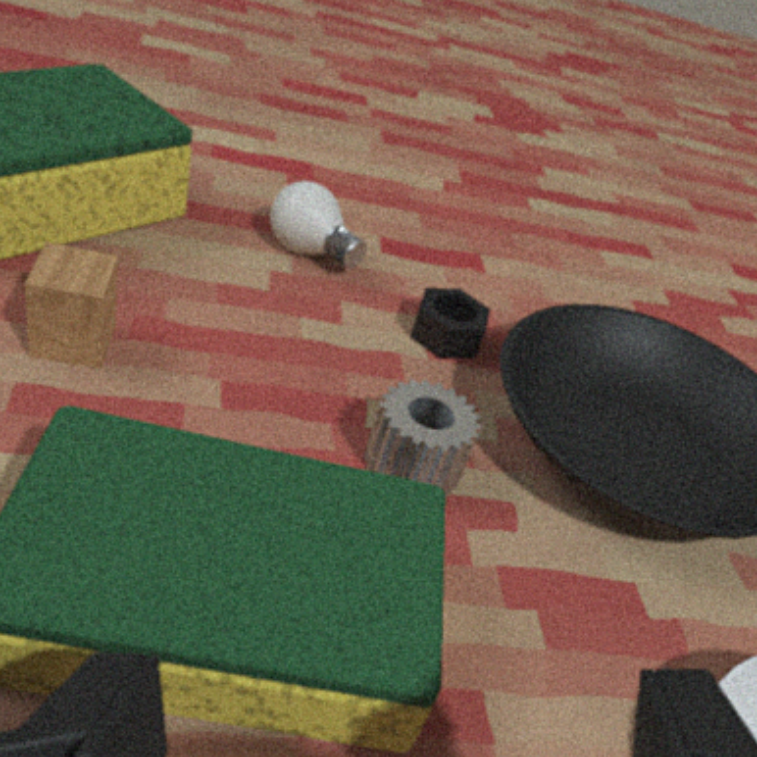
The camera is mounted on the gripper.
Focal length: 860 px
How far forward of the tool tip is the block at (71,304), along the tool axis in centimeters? 11.8 cm in the pointing direction.
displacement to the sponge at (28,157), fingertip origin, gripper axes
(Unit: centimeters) Head 12.6 cm left, 9.5 cm up and 15.4 cm forward.
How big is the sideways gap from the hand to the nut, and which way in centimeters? Just about 0.4 cm right.
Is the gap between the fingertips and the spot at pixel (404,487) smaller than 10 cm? Yes
